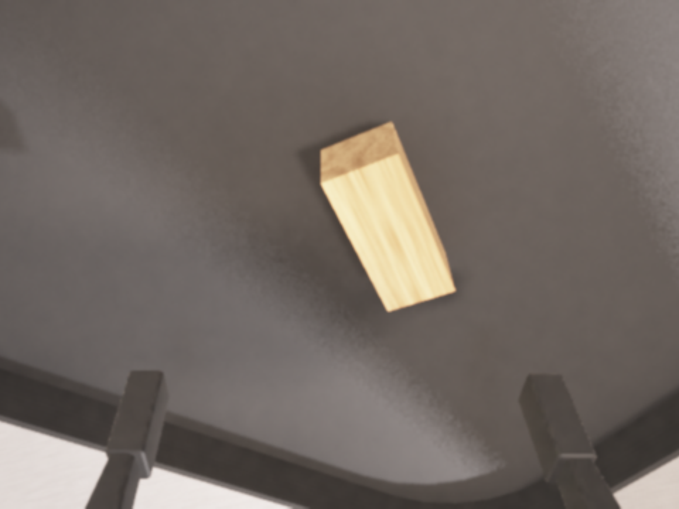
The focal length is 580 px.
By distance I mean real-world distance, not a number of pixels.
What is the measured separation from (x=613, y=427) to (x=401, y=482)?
8.9 centimetres

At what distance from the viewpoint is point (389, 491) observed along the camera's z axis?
26.2cm

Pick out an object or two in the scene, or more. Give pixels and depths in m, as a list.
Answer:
- tray (236, 272): 0.178 m
- block (386, 217): 0.146 m

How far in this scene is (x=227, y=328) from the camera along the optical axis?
194mm

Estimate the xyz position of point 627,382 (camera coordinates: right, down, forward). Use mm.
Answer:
(103, 46, 215)

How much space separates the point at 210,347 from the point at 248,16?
0.114 m

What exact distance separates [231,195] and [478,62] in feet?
0.238

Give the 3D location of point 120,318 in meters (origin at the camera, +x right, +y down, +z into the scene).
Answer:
(-0.074, 0.022, 0.190)

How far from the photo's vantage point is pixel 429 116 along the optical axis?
0.147 metres

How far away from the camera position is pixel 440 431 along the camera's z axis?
9.18 inches

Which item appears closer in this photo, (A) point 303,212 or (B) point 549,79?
(B) point 549,79

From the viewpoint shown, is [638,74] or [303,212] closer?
[638,74]

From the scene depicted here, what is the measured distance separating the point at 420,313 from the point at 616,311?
62mm

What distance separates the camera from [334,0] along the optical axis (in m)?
0.129

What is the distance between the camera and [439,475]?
254 millimetres

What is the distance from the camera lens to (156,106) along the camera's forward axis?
0.143 meters

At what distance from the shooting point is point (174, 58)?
136mm

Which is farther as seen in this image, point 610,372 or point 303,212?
point 610,372
